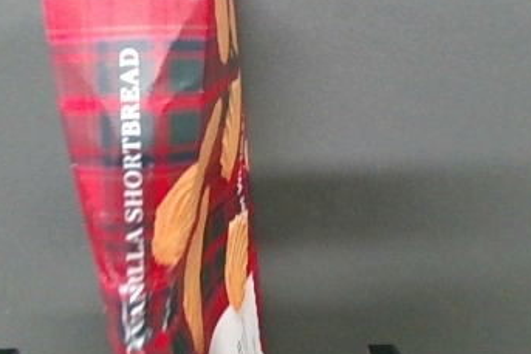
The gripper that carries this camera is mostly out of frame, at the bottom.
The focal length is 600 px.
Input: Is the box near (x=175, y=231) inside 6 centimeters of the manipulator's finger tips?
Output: yes
